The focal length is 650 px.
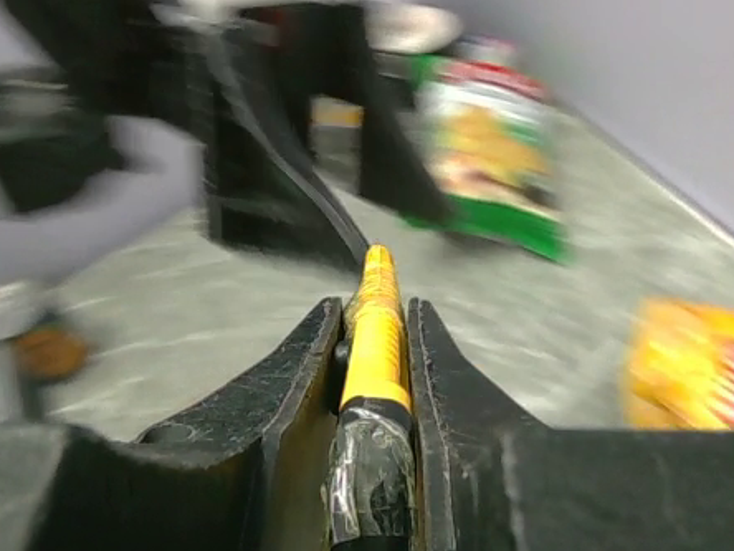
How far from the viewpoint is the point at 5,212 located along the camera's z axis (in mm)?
360

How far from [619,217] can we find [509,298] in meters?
0.159

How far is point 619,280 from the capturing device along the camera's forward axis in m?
0.668

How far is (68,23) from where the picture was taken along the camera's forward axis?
0.304 meters

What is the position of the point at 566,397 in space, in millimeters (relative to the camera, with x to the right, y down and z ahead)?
(189, 115, 614)

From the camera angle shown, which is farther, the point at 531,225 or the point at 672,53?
the point at 531,225

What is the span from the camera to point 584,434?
0.111 feet

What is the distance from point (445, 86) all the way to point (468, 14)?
0.735 feet

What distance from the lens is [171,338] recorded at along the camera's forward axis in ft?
2.463

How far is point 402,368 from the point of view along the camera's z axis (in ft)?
0.367

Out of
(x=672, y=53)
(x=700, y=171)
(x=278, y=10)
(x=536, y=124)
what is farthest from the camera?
(x=536, y=124)

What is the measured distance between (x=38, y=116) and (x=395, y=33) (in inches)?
22.08

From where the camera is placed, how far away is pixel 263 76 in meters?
0.275

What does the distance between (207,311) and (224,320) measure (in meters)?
0.026

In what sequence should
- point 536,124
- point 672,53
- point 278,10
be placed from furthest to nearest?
point 536,124, point 672,53, point 278,10

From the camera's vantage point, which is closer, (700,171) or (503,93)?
(700,171)

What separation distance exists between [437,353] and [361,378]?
0.044 feet

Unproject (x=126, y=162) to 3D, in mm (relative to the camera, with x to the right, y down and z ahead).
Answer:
(-132, -62, 360)

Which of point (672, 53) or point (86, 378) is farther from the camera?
point (86, 378)

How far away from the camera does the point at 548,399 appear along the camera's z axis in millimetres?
617

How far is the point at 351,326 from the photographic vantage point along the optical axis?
13.6cm

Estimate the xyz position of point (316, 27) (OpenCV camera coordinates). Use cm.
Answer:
(-2.5, -12.1, 31.1)

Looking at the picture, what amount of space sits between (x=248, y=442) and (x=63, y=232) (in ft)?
2.763
